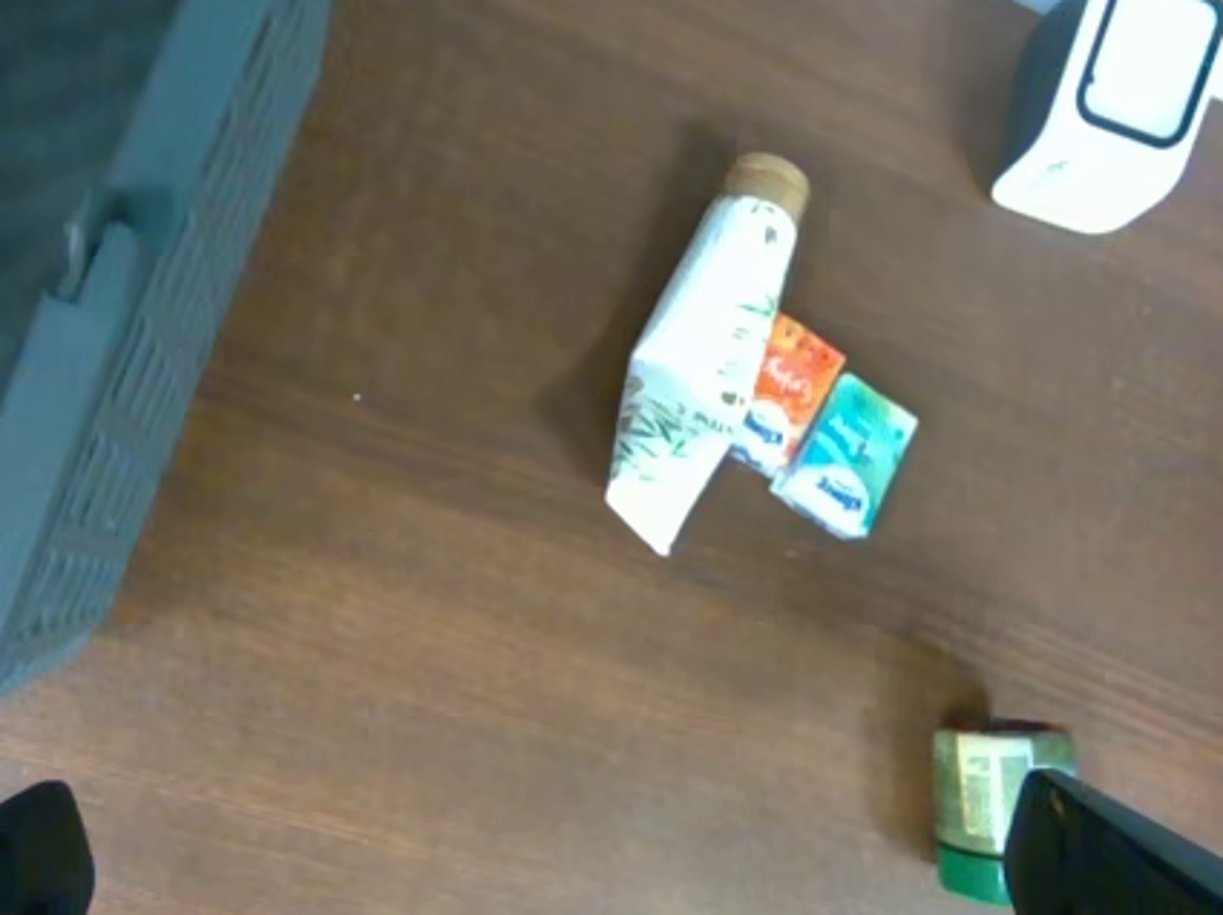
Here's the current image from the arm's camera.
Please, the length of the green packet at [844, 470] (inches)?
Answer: 3.0in
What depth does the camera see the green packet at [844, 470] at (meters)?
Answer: 0.490m
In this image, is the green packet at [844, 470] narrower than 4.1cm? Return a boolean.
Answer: False
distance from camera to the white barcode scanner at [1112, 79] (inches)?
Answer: 20.2in
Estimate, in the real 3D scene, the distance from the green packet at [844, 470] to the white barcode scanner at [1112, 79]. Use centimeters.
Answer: 26.9cm
